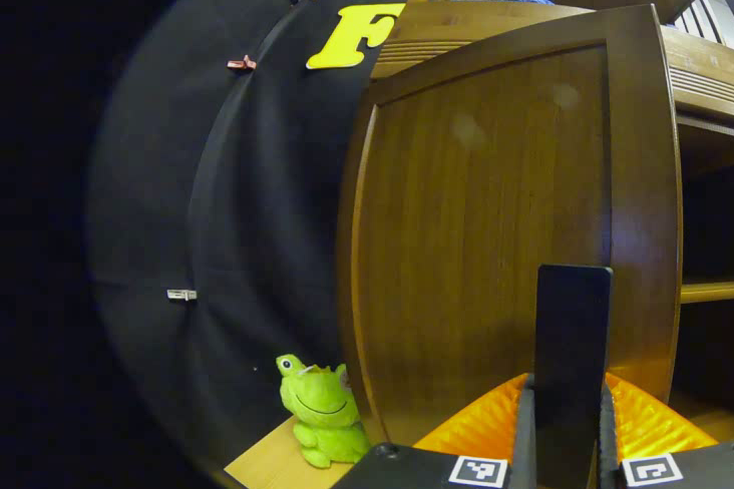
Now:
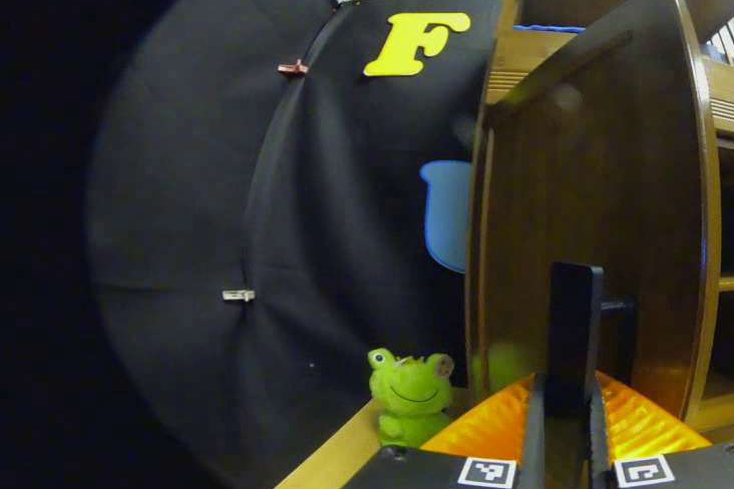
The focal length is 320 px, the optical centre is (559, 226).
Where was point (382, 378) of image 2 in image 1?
[288, 386]
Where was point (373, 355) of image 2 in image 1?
[281, 361]
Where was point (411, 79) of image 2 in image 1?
[350, 71]
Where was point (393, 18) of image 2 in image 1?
[343, 10]
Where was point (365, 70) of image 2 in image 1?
[308, 63]
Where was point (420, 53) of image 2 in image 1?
[363, 44]
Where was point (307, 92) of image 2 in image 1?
[253, 88]
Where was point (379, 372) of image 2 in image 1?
[286, 379]
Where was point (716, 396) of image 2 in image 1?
hidden
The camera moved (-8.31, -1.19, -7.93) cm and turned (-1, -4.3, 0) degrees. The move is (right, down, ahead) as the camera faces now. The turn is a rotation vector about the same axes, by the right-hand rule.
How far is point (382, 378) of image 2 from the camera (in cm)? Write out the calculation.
Match in image 1: (288, 386)
Lens distortion: too large to triangulate
Depth by eye ≈ 37.0 cm
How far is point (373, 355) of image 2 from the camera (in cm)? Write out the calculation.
Match in image 1: (281, 361)
Lens distortion: too large to triangulate
Depth by eye ≈ 38.9 cm
